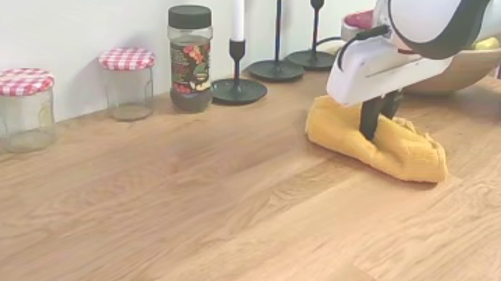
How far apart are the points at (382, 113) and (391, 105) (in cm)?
1.8
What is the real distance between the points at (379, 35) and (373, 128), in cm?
15.5
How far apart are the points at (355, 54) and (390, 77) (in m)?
0.08
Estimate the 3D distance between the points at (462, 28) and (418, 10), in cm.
4.1
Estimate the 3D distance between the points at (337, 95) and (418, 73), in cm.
13.6
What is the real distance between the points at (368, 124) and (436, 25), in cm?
28.4
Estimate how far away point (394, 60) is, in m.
0.67
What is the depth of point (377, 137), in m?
0.76
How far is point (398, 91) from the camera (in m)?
0.72
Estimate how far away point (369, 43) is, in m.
0.64
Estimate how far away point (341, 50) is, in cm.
61.3
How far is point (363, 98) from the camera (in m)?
0.67
